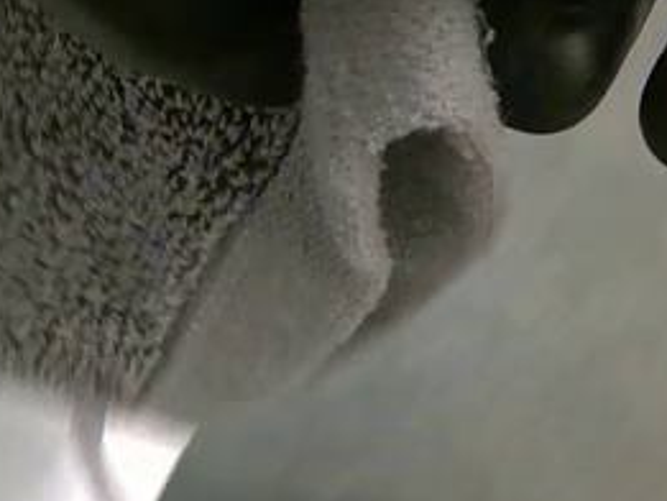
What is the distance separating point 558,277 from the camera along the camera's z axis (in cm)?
68.9

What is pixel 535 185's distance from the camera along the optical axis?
0.66 metres

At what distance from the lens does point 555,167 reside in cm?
64.6

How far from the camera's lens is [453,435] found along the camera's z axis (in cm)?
78.8

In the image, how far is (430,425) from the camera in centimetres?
78.9

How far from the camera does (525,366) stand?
29.00 inches

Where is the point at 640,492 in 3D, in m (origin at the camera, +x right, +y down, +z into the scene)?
(0.237, 0.186, 0.775)

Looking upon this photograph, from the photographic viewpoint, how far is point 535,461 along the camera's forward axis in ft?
2.57

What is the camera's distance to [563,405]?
29.41 inches

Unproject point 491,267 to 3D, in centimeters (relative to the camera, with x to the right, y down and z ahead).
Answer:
(11.1, 1.1, 69.8)

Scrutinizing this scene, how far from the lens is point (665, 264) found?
664mm
